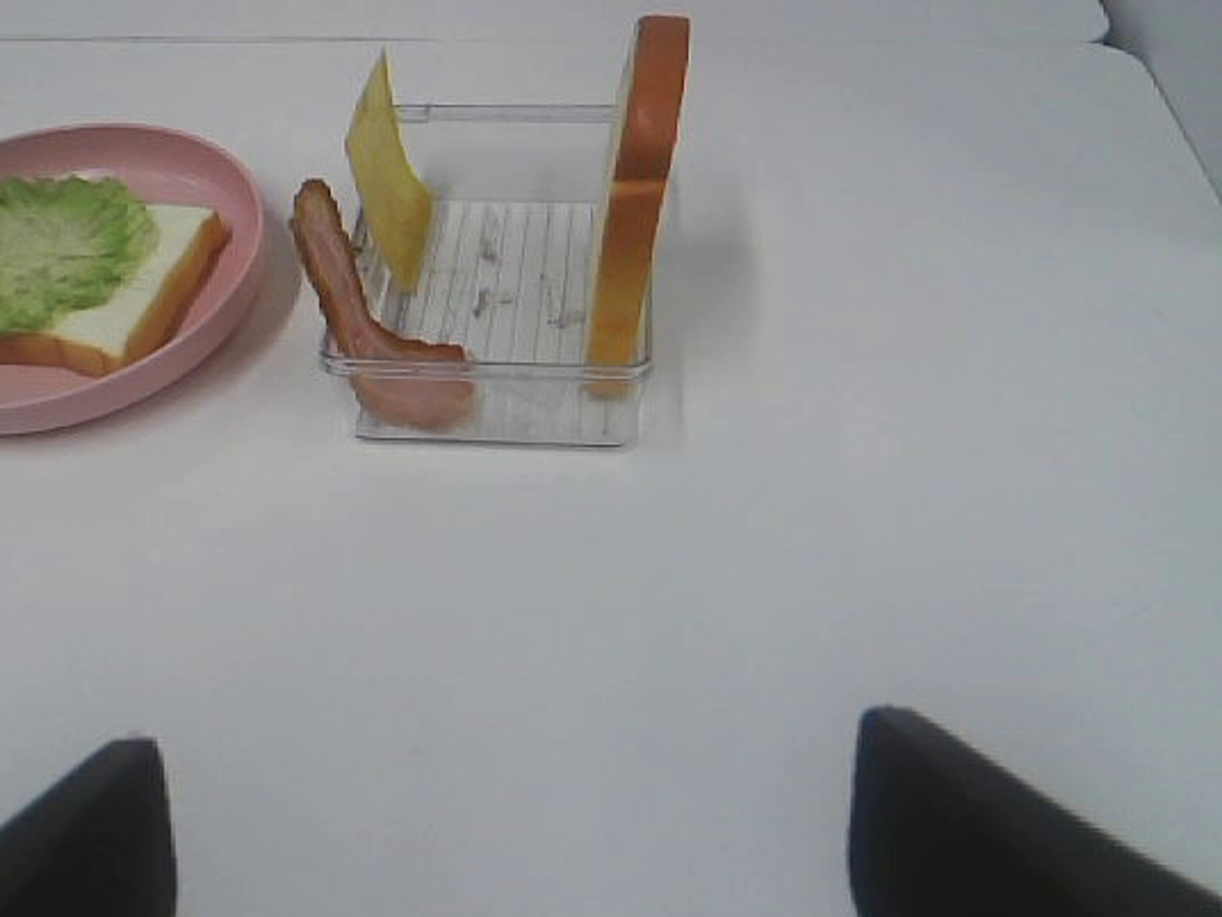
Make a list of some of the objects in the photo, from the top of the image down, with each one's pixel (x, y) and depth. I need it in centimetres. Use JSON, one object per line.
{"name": "bread slice", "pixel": [644, 138], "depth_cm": 41.6}
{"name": "yellow cheese slice", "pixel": [397, 208], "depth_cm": 53.9}

